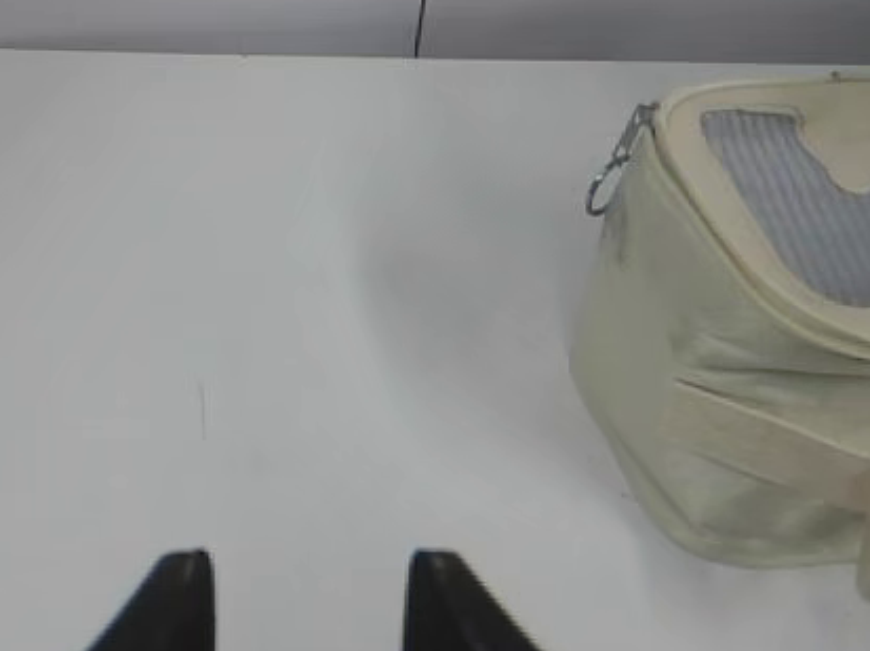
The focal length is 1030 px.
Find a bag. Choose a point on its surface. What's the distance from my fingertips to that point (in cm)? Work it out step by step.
Where the fingertips would meet: pixel (309, 623), depth ≈ 12.0 cm
Bag: pixel (769, 352), depth ≈ 29.5 cm
Ahead = object depth - fingertip depth = 29.5 - 12.0 = 17.5 cm
Right of the fingertips ≈ 13.4 cm
Down from the fingertips ≈ -3.0 cm
Distance = √(ahead² + right² + down²) = √(17.5² + 13.4² + (-3.0)²) = 22.2 cm
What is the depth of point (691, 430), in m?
0.338
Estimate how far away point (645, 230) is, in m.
0.343
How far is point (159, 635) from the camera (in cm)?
9.5
